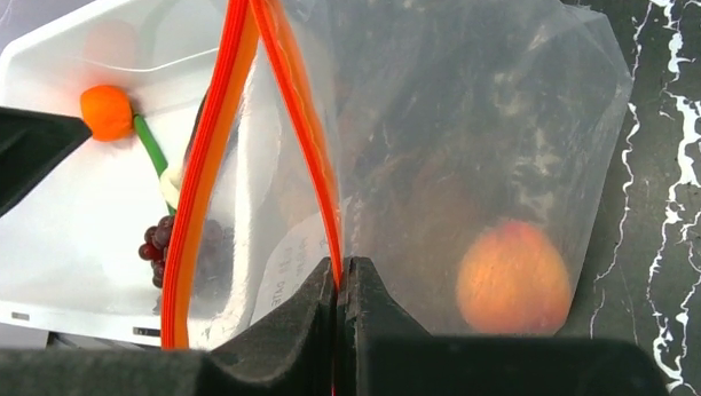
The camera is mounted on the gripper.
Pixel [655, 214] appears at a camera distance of 33.9 centimetres.
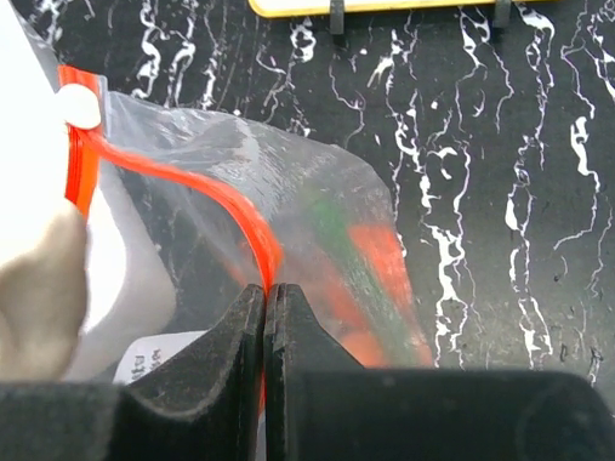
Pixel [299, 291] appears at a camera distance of 13.9 centimetres.
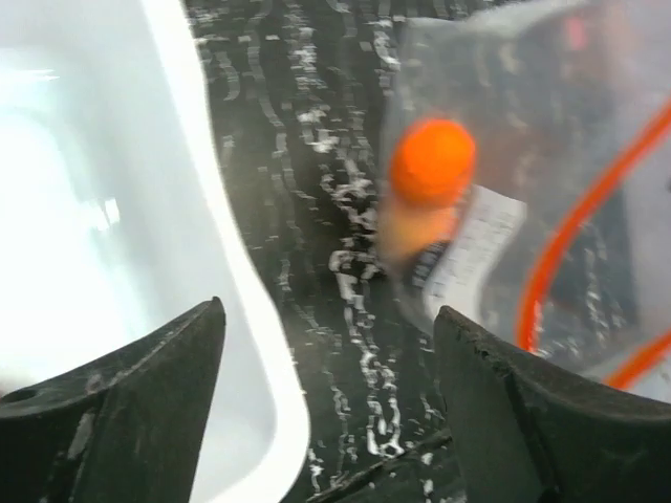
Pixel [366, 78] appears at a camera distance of 45.1 centimetres.
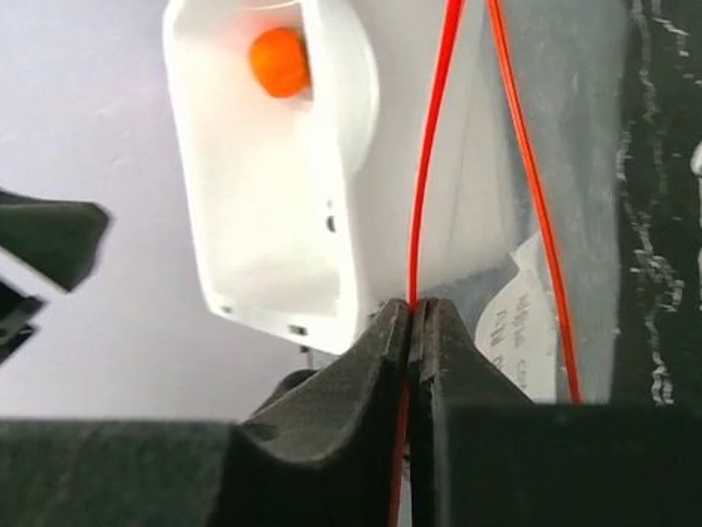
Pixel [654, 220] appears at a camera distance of 33.4 centimetres.
